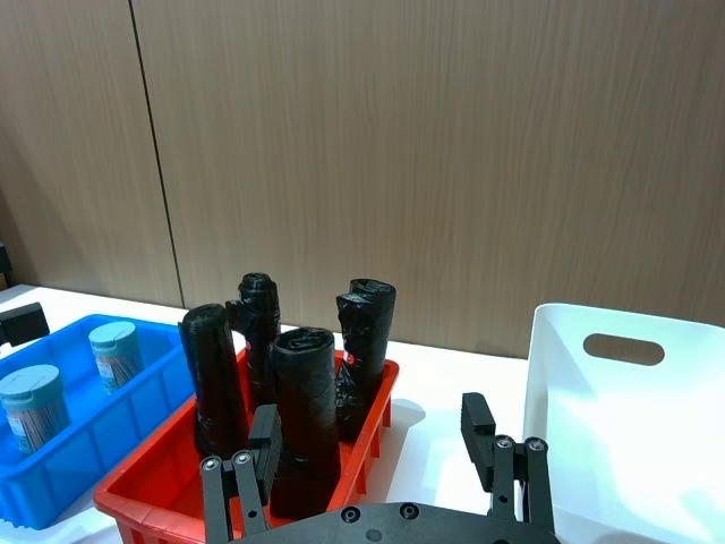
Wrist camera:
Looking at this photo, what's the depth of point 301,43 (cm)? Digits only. 55.1
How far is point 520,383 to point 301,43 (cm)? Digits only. 50.5
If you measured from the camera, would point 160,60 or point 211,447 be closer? point 211,447
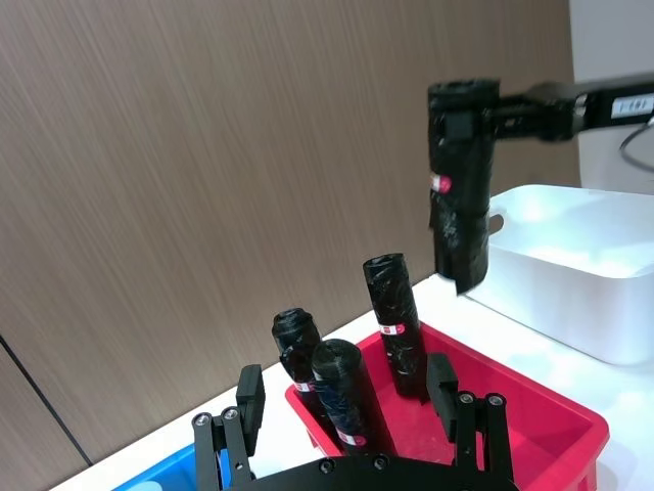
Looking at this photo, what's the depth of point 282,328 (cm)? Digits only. 37.7
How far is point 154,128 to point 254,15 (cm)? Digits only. 19.0
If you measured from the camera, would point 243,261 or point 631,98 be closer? point 631,98
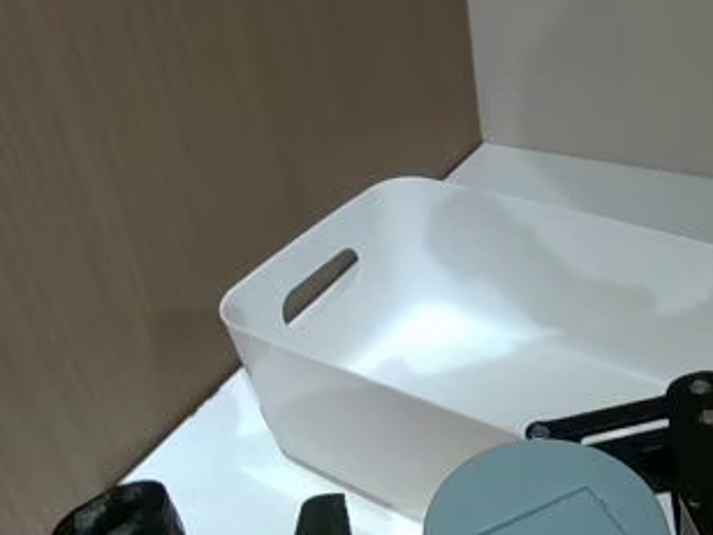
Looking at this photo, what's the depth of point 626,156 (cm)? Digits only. 85.9
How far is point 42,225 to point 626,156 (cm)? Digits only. 54.2
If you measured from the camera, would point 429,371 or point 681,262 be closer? point 681,262
